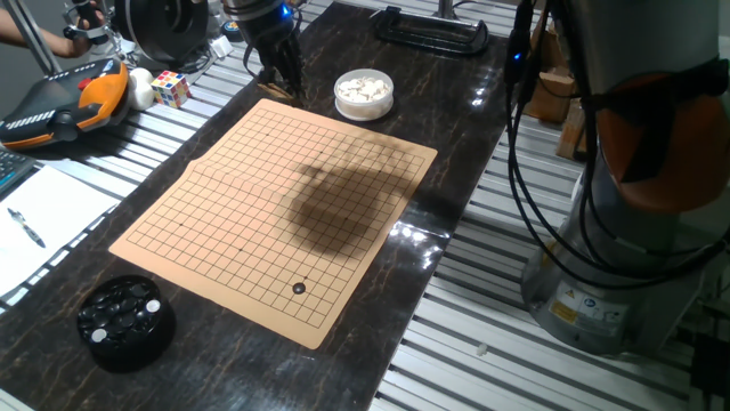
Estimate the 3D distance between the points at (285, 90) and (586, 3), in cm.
44.4
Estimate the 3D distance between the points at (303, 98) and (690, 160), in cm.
55.9
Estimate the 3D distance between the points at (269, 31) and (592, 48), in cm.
42.0
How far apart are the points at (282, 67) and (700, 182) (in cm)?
55.0
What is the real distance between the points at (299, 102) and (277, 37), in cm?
12.7
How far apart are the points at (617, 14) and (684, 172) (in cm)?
15.6
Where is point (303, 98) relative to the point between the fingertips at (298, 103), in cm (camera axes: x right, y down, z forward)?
0.9, -0.7, -0.1
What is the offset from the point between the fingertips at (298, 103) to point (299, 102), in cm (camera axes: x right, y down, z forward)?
0.4, 0.2, -1.9
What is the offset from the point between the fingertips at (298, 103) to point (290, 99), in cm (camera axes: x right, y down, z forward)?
-0.9, 0.0, -2.8
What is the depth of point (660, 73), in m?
0.46
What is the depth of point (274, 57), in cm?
74.9
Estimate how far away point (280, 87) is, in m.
0.77
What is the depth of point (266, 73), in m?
0.75
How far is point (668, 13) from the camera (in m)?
0.44
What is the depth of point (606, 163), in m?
0.52
